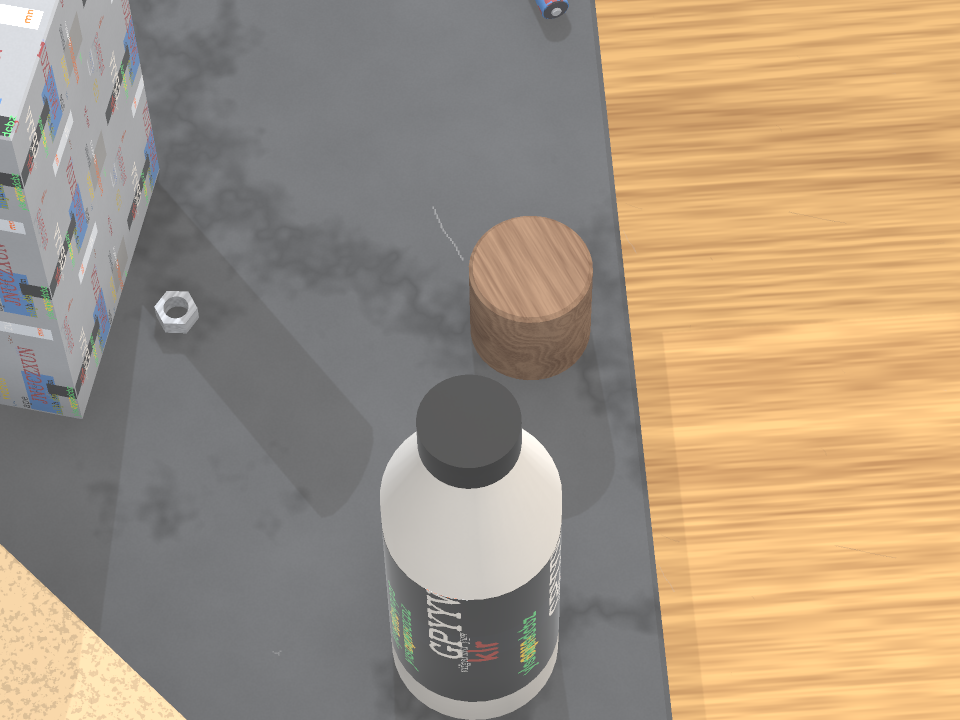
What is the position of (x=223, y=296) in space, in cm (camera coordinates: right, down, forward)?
(-8.9, -2.2, 110.7)

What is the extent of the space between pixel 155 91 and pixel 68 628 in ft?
0.743

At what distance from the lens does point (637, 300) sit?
2033 millimetres

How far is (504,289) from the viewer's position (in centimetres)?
105.8

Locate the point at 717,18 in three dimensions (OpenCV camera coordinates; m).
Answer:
(0.158, -0.228, 2.137)

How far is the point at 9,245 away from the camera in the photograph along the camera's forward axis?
987 millimetres

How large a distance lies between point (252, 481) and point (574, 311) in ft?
0.401

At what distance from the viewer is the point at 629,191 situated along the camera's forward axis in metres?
2.073

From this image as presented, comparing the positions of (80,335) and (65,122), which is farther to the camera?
(80,335)

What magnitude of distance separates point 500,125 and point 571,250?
9.1 centimetres

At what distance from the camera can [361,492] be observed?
1070mm

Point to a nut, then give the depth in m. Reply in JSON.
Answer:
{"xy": [172, 302], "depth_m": 1.102}

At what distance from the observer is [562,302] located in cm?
105.6

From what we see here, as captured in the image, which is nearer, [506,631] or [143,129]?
[506,631]

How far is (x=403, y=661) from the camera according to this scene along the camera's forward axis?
1019mm

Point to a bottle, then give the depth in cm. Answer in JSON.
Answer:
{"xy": [472, 553], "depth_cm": 93.0}

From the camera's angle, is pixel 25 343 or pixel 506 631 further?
pixel 25 343

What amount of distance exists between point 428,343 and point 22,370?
0.139 metres

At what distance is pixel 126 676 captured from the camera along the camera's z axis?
1005 mm
